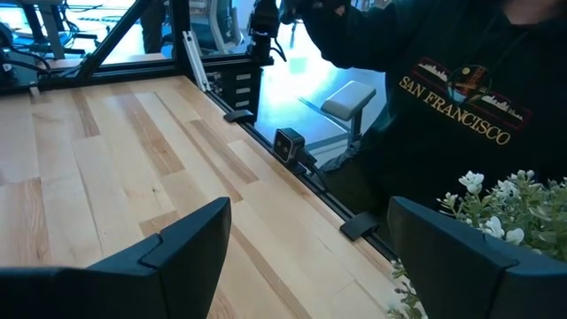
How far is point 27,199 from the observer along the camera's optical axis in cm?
37.1

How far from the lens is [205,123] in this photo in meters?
0.582

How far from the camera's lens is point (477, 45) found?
0.454 m

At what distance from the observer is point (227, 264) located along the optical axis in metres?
0.333

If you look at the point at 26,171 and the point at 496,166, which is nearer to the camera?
the point at 26,171

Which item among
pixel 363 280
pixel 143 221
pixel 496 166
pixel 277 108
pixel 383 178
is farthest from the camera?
pixel 277 108

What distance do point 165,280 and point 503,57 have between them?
0.545 metres

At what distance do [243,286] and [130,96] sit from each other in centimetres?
52.5

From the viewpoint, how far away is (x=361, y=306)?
0.312m

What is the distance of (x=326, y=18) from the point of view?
21.04 inches

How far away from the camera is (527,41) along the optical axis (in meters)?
0.412

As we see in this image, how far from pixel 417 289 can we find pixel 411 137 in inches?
20.23

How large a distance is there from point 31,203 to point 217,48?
78.24 inches

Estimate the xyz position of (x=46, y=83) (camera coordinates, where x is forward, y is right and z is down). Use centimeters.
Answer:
(60.8, -51.1, -16.8)

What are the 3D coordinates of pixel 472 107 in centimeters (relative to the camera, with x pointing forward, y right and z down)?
(46.3, 30.5, -8.9)

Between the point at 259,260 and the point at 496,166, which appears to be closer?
the point at 259,260

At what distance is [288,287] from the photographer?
320 mm

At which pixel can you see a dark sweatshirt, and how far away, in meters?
[443, 89], 0.493 meters
